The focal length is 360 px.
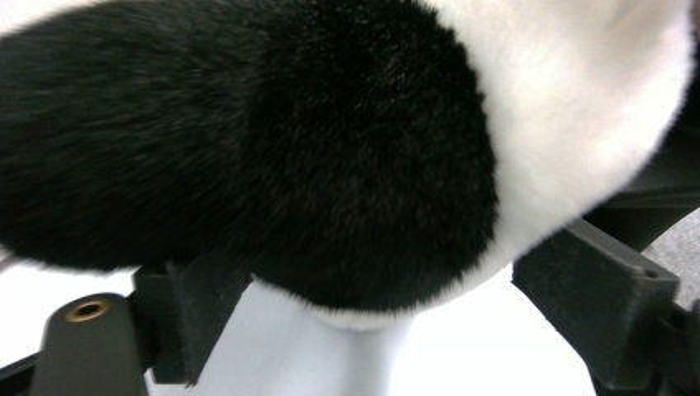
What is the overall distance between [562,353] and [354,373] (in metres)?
0.121

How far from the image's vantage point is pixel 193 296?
0.247 ft

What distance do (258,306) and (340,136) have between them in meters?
0.156

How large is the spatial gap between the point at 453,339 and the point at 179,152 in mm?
190

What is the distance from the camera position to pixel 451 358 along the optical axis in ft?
0.645

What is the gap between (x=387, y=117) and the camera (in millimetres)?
81

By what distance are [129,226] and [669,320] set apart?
104mm

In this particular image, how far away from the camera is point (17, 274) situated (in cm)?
20.7

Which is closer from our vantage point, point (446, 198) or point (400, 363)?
point (446, 198)

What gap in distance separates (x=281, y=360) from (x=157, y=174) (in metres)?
0.156

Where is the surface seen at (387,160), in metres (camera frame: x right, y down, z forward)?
(0.008, -0.009, 0.083)

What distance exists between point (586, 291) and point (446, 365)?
13.3 centimetres

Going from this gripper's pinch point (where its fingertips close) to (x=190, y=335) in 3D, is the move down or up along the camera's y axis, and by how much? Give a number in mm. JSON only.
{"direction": "down", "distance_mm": 21}

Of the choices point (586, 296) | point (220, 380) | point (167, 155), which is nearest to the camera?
point (167, 155)

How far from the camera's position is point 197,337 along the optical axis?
3.04 inches

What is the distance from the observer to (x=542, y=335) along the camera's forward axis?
21.0 centimetres

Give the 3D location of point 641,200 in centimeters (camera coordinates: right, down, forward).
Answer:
(22.2, 0.2, 27.2)

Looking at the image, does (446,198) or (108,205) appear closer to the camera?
(108,205)

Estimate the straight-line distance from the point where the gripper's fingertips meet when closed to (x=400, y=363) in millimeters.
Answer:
115

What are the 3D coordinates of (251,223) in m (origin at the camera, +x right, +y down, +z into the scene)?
(-0.019, 0.005, 0.068)

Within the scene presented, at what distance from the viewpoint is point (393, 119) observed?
0.267 ft

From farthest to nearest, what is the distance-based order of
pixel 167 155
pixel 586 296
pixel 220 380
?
1. pixel 220 380
2. pixel 586 296
3. pixel 167 155

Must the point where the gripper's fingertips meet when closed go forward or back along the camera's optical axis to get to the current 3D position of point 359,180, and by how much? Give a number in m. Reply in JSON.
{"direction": "back", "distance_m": 0.031}

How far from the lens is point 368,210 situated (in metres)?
0.083

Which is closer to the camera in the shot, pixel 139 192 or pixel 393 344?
pixel 139 192

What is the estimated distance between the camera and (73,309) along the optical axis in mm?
64

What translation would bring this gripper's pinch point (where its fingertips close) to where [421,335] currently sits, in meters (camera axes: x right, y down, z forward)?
(0.031, 0.071, 0.091)
